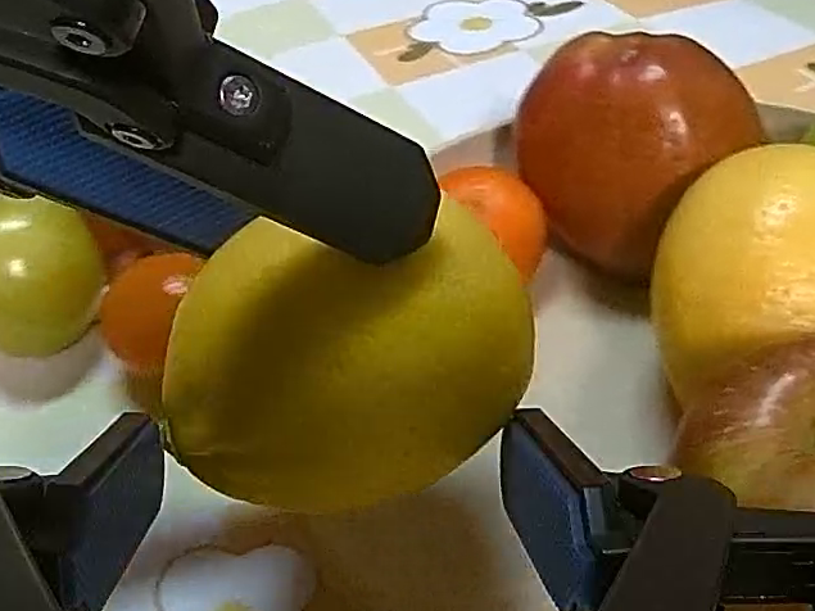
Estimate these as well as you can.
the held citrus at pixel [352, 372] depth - 12.8cm
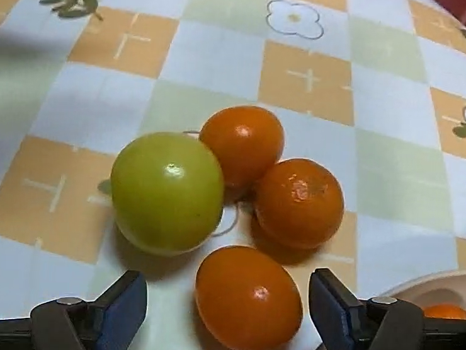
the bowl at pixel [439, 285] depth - 17.4cm
